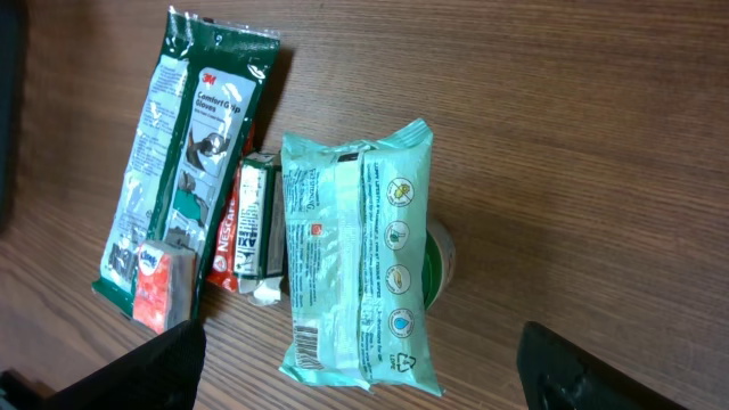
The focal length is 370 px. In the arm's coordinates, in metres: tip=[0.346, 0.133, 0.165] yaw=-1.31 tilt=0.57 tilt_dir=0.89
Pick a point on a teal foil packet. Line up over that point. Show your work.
Teal foil packet: at (359, 262)
Spot straight below the gripper: (419, 287)
Gap right in the image ≈ -0.026 m
Gap up in the image ≈ 0.010 m
Image right, in the arm's axes = (cos(yaw), sin(yaw)) = (cos(-1.31), sin(-1.31)) = (0.258, -0.966)
Image up, in the arm's axes = (-sin(yaw), cos(yaw)) = (0.966, 0.258)
Move = gap right × image right + gap up × image up = -0.026 × (0.258, -0.966) + 0.010 × (0.966, 0.258) = (0.003, 0.028) m
Goal = tip + move = (0.346, 0.133) + (0.003, 0.028) = (0.349, 0.161) m
Distance to move = √(0.003² + 0.028²) = 0.028 m
Lined up before moving (within 0.02 m)? 0.028 ≥ 0.02, so no
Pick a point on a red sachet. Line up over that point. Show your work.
Red sachet: at (230, 238)
Spot straight below the gripper: (419, 287)
Gap right in the image ≈ -0.182 m
Gap up in the image ≈ 0.010 m
Image right, in the arm's axes = (cos(yaw), sin(yaw)) = (cos(-1.31), sin(-1.31)) = (0.258, -0.966)
Image up, in the arm's axes = (-sin(yaw), cos(yaw)) = (0.966, 0.258)
Move = gap right × image right + gap up × image up = -0.182 × (0.258, -0.966) + 0.010 × (0.966, 0.258) = (-0.037, 0.178) m
Goal = tip + move = (0.346, 0.133) + (-0.037, 0.178) = (0.309, 0.311) m
Distance to move = √((-0.037)² + 0.178²) = 0.182 m
Lined up before moving (within 0.02 m)? 0.182 ≥ 0.02, so no
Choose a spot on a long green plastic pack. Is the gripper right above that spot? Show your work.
Long green plastic pack: at (195, 149)
Spot straight below the gripper: (419, 287)
Gap right in the image ≈ -0.218 m
Gap up in the image ≈ 0.087 m
Image right, in the arm's axes = (cos(yaw), sin(yaw)) = (cos(-1.31), sin(-1.31)) = (0.258, -0.966)
Image up, in the arm's axes = (-sin(yaw), cos(yaw)) = (0.966, 0.258)
Move = gap right × image right + gap up × image up = -0.218 × (0.258, -0.966) + 0.087 × (0.966, 0.258) = (0.028, 0.233) m
Goal = tip + move = (0.346, 0.133) + (0.028, 0.233) = (0.374, 0.366) m
Distance to move = √(0.028² + 0.233²) = 0.235 m
Lined up (within 0.02 m)? 0.235 ≥ 0.02, so no
